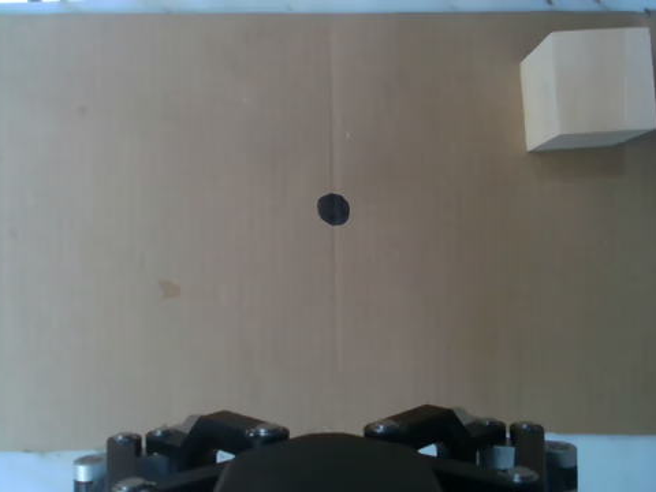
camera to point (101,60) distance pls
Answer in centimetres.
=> about 41.3 centimetres
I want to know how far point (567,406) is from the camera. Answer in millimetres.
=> about 416 millimetres
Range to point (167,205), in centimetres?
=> about 41.3 centimetres
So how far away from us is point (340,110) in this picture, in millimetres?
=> about 414 millimetres
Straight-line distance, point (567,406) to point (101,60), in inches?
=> about 15.3 inches
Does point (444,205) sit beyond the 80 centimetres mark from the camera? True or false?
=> false
